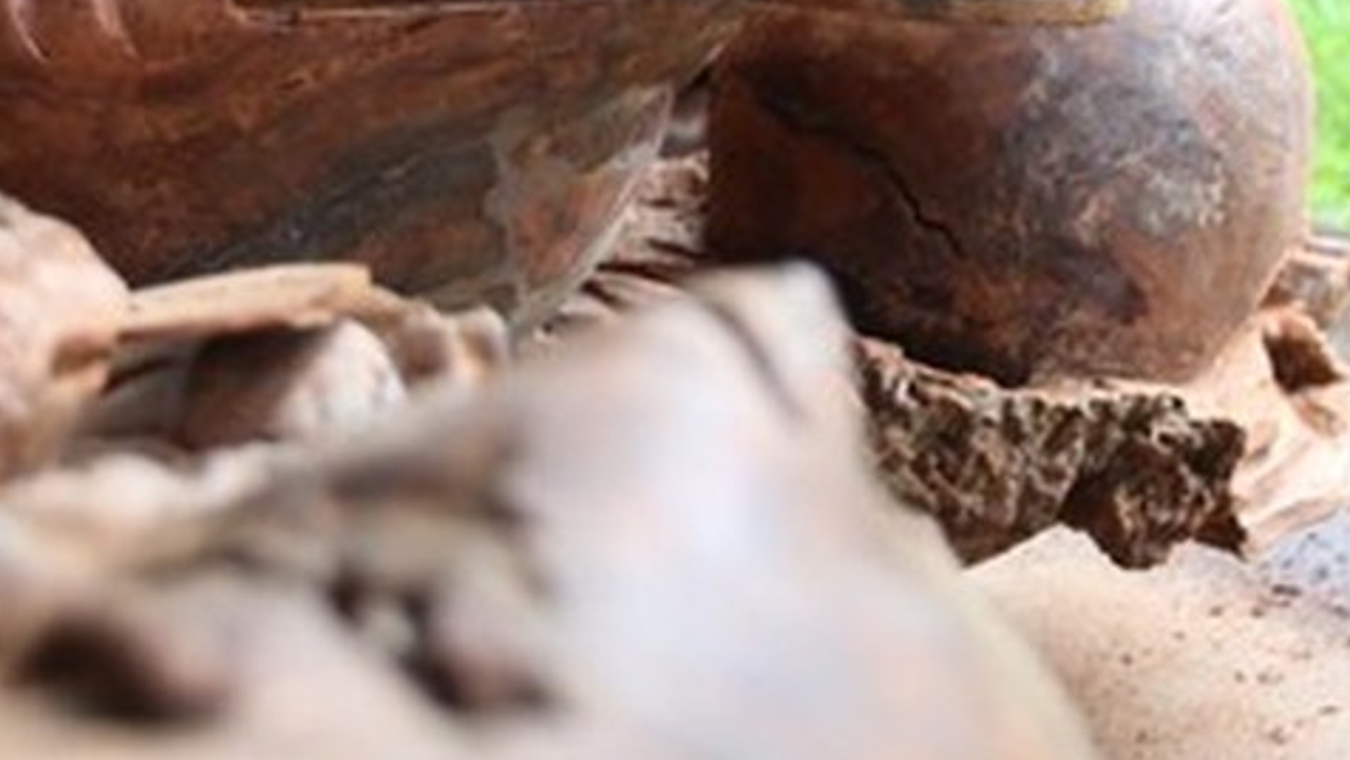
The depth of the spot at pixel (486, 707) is 1.19 metres.
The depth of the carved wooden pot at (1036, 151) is 2.13 metres.
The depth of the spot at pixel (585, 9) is 1.84 metres.
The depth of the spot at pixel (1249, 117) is 2.16 metres.
